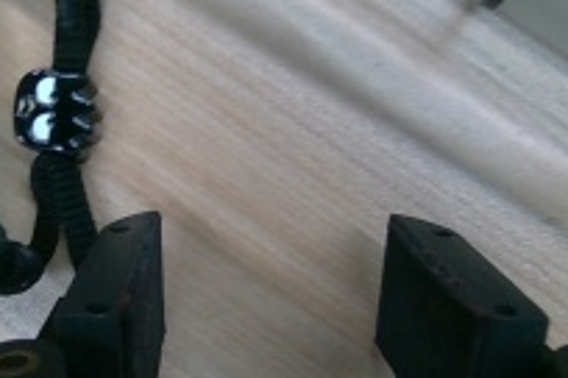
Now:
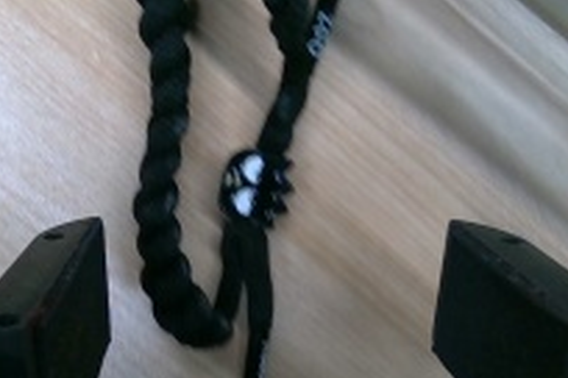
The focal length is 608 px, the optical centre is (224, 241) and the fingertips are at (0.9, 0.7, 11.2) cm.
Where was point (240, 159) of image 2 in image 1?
[32, 83]
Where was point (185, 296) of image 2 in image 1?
out of view
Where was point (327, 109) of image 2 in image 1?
[126, 30]
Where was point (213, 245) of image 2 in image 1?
[20, 189]
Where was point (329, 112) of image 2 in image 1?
[129, 33]
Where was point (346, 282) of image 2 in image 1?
[173, 216]
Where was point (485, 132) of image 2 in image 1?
[296, 38]
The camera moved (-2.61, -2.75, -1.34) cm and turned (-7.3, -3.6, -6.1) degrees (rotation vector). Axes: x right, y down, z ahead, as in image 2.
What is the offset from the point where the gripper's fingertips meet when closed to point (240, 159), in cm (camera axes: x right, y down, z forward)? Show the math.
Match in image 1: (32, 83)
Lens distortion: small
Without the rotation = (32, 83) rotated by (7.3, 3.6, 6.1) degrees = (88, -18)
Parallax in y = -18 − 159 = -177 px
Pixels from centre = -18 − 241 = -259 px
Depth = (focal length × move down − pixels from centre × move ahead) / parallax = (608 × (-2.75) − (-259) × (-1.34)) / (-177) = (-1672 − 347.06) / (-177) = -2019.06 / (-177) = 11.4 cm
Right of the camera = (x − centre x) × depth / focal length = (240 − 224) × 11.4 / 608 = 0.3 cm
Down from the camera = (y − centre y) × depth / focal length = (159 − 241) × 11.4 / 608 = -1.5 cm
Offset = (right, down, depth) − fingertips = (0.3, -1.5, 11.4) − (0.9, 0.7, 11.2) = (-0.6, -2.2, 0.2) cm
Would the fingertips close on that exact spot? no
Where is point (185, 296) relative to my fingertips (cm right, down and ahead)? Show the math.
Match in image 1: out of view, so can't triangulate
Depth by eye ≈ 11.8 cm
Right of the camera = (x − centre x) × depth / focal length = (185 − 224) × 11.8 / 608 = -0.8 cm
Down from the camera = (y − centre y) × depth / focal length = (296 − 241) × 11.8 / 608 = 1.1 cm
Offset = (right, down, depth) − fingertips = (-0.8, 1.1, 11.8) − (0.9, 0.7, 11.2) = (-1.7, 0.4, 0.6) cm
Would the fingertips close on that exact spot? yes
